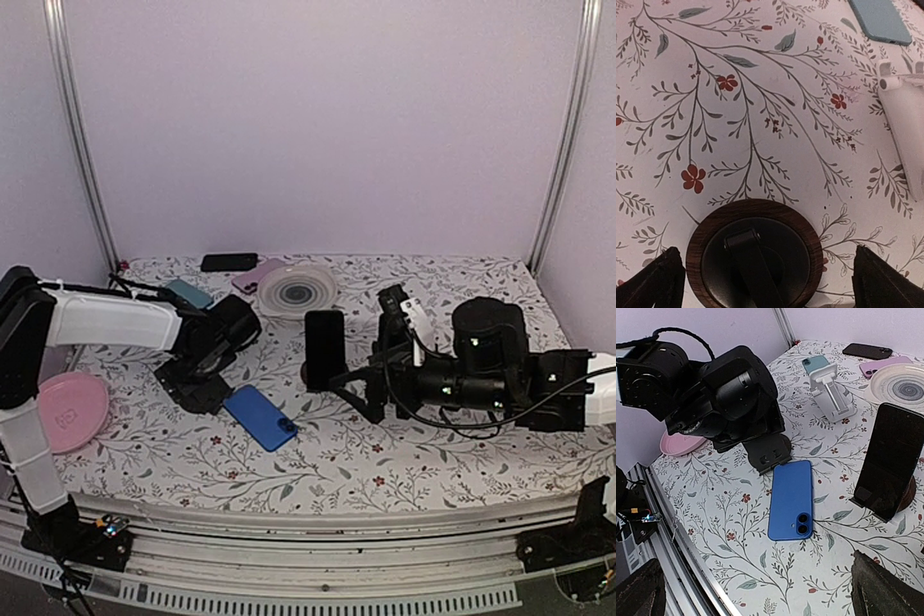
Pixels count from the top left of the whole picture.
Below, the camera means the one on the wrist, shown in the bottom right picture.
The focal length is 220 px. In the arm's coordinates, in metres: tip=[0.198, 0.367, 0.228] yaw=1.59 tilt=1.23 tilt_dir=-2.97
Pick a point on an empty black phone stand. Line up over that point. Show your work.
Empty black phone stand: at (767, 452)
Where the gripper would land: (823, 602)
Gap right in the picture ≈ -0.054 m
Gap up in the picture ≈ 0.265 m
Picture right, in the arm's axes = (cos(yaw), sin(yaw)) = (cos(1.59), sin(1.59)) = (-0.019, 1.000)
Picture up, in the arm's axes = (-sin(yaw), cos(yaw)) = (-1.000, -0.019)
Move = gap right · picture right + gap up · picture up = -0.054 · (-0.019, 1.000) + 0.265 · (-1.000, -0.019) = (-0.264, -0.059) m
Goal = tip + move = (0.198, 0.367) + (-0.264, -0.059) = (-0.066, 0.308) m
Length of the move = √((-0.264)² + (-0.059)²) = 0.271 m
Lined up before moving (within 0.02 m)? 0.271 ≥ 0.02, so no
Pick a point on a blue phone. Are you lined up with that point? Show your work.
Blue phone: at (792, 498)
Where the gripper would land: (823, 602)
Gap right in the picture ≈ -0.026 m
Gap up in the picture ≈ 0.170 m
Picture right, in the arm's axes = (cos(yaw), sin(yaw)) = (cos(1.59), sin(1.59)) = (-0.019, 1.000)
Picture up, in the arm's axes = (-sin(yaw), cos(yaw)) = (-1.000, -0.019)
Move = gap right · picture right + gap up · picture up = -0.026 · (-0.019, 1.000) + 0.170 · (-1.000, -0.019) = (-0.170, -0.029) m
Goal = tip + move = (0.198, 0.367) + (-0.170, -0.029) = (0.028, 0.338) m
Length of the move = √((-0.170)² + (-0.029)²) = 0.172 m
Lined up (within 0.02 m)? 0.172 ≥ 0.02, so no
